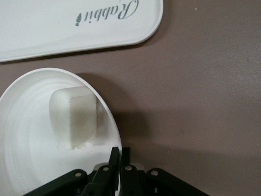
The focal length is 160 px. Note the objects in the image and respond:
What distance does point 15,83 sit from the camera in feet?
0.637

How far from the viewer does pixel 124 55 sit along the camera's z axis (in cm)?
19.1

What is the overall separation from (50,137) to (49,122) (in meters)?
0.021

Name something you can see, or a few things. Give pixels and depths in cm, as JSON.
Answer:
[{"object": "plate", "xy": [28, 135], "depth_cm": 23.1}, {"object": "bun", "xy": [75, 118], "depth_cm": 16.7}]

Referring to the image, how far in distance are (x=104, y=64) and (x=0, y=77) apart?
0.192 metres

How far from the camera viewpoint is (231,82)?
6.15 inches

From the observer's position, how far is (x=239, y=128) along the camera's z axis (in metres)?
0.155

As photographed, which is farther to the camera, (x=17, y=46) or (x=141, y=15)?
(x=17, y=46)

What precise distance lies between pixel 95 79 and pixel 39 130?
0.373ft

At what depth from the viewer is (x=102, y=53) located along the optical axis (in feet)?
0.657

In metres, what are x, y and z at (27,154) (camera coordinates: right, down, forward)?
(-0.154, 0.083, 0.231)

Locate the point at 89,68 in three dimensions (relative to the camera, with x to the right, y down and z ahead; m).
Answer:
(-0.055, -0.040, 0.206)

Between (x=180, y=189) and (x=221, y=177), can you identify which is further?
(x=221, y=177)

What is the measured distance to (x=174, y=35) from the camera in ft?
0.568

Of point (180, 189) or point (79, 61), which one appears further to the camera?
point (79, 61)

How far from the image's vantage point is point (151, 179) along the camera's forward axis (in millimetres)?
104

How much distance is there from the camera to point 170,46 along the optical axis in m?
0.175
